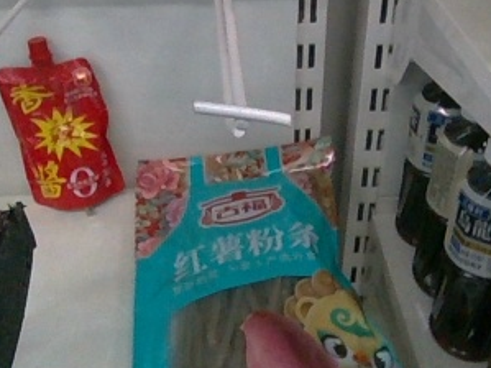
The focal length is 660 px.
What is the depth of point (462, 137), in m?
0.55
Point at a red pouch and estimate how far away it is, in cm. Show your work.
Position in the image: (55, 105)
Opposite edges: (17, 136), (106, 108)
Size in the image = sqrt((106 - 17)^2 + (136 - 108)^2) = 93 px
Actual size: about 9.0 cm
Distance from the camera = focal length * actual size / size in the image = 660 * 9.0 / 93 = 63.9 cm
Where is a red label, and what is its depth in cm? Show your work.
Position in the image: (237, 207)
Opposite edges: (202, 214), (281, 198)
Size in the image = sqrt((281 - 202)^2 + (214 - 198)^2) = 81 px
Actual size: about 7.3 cm
Distance from the camera = focal length * actual size / size in the image = 660 * 7.3 / 81 = 59.5 cm
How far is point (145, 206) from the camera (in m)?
0.64
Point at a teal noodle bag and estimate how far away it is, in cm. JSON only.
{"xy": [263, 367], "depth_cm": 44.2}
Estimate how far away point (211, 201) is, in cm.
61.5
